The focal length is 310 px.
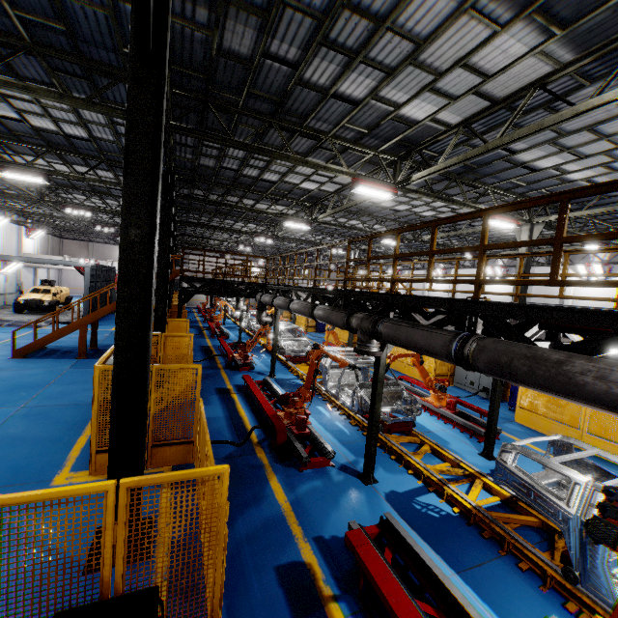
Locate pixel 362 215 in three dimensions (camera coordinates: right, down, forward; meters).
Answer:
(3.38, -5.89, 19.52)

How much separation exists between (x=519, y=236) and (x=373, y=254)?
23.5 m

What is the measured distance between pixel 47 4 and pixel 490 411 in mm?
13486

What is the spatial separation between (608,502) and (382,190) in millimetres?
9780

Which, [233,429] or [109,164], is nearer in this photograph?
[233,429]

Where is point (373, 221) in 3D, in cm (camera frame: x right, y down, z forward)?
(447, -609, 2153)

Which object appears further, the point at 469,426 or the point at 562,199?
the point at 469,426

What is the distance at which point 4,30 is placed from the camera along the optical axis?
682 centimetres

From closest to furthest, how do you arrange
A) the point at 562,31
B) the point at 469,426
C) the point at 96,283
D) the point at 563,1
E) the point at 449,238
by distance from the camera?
1. the point at 563,1
2. the point at 562,31
3. the point at 469,426
4. the point at 449,238
5. the point at 96,283

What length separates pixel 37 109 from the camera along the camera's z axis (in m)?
10.2

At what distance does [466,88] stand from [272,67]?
181 inches

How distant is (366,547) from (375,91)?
9.34 m

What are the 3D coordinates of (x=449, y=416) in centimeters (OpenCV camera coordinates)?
(471, 361, 1035)

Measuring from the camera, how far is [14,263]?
2561 centimetres

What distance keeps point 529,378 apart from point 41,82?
1321 centimetres

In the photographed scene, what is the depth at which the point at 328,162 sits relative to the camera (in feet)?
39.8

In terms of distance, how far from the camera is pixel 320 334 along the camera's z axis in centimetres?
2862

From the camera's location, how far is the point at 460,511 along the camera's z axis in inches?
240

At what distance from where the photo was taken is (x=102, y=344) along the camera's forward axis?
56.6ft

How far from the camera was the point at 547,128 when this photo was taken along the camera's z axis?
6.64 m

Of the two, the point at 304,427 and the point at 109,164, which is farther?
the point at 109,164

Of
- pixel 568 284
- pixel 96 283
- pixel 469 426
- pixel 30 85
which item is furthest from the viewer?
pixel 96 283

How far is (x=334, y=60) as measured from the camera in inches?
268
